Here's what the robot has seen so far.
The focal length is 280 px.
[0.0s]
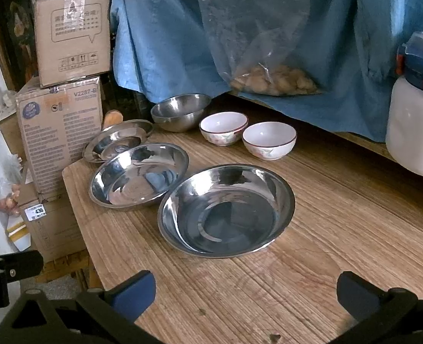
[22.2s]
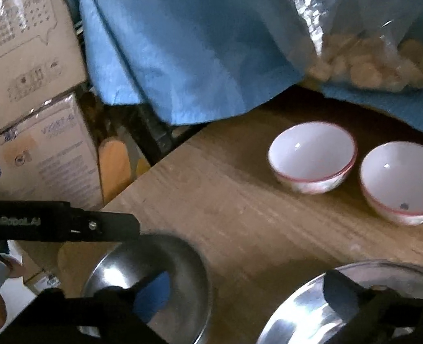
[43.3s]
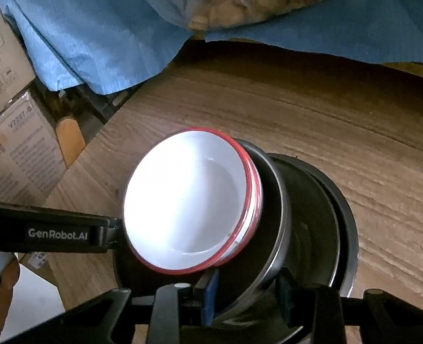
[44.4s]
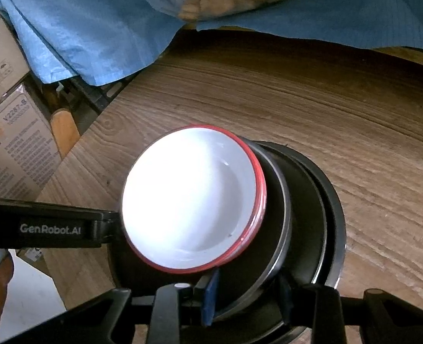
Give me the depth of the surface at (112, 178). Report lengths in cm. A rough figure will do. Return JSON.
{"value_cm": 34}

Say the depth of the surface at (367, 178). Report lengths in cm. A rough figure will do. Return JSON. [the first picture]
{"value_cm": 37}

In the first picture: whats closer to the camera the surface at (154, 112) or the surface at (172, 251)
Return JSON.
{"value": "surface at (172, 251)"}

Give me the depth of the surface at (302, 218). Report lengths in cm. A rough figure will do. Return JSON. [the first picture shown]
{"value_cm": 33}

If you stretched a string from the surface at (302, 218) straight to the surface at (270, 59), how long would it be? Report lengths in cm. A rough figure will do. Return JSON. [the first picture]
{"value_cm": 28}

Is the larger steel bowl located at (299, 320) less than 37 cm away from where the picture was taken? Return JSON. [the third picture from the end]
{"value": true}

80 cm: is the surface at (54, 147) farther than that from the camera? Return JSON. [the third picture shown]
{"value": false}

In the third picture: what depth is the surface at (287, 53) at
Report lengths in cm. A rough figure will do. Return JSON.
{"value_cm": 34}

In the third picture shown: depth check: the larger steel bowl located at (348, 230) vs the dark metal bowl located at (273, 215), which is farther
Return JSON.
{"value": "larger steel bowl"}

